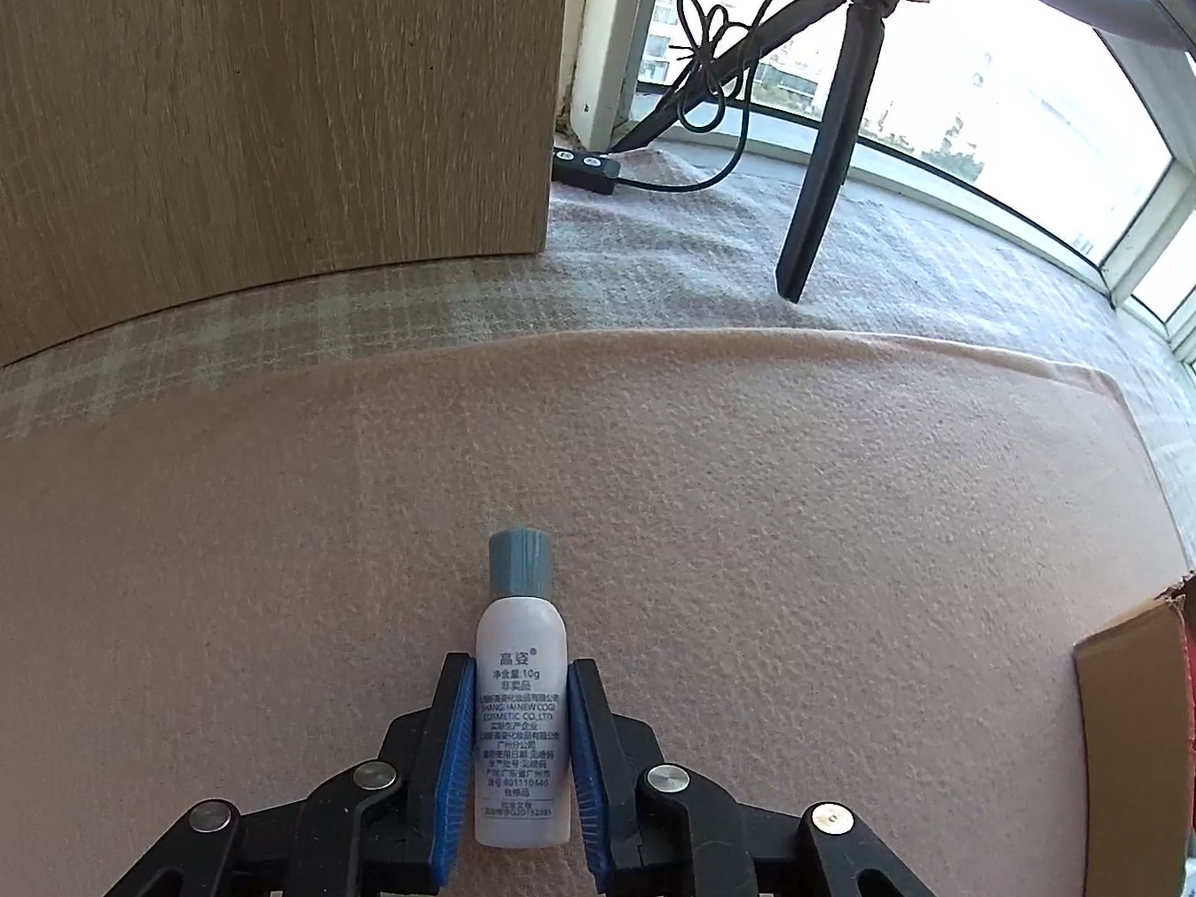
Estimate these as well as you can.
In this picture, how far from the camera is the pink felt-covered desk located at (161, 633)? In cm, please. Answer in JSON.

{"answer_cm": 12.5}

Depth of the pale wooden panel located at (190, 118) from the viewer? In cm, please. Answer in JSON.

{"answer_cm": 12.1}

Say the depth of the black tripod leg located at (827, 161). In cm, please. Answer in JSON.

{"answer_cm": 17.0}

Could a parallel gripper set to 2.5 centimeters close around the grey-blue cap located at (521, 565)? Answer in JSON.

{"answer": true}

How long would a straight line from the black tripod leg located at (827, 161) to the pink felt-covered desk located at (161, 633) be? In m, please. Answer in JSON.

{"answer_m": 0.302}

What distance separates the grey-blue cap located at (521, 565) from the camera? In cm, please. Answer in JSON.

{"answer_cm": 12.3}

